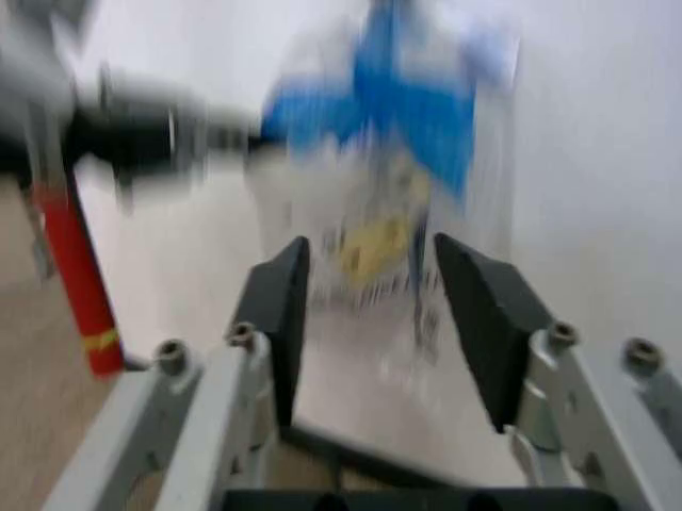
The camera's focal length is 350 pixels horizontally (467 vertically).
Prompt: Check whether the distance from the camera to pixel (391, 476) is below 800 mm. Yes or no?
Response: Yes

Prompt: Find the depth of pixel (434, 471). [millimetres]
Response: Around 552 mm.

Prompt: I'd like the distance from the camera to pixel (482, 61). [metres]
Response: Its depth is about 0.372 m.

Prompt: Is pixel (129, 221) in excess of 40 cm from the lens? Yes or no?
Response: Yes

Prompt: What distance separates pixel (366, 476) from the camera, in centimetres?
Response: Looks like 62.3 cm.

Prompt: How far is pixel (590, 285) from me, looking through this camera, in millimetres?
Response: Its depth is about 385 mm.

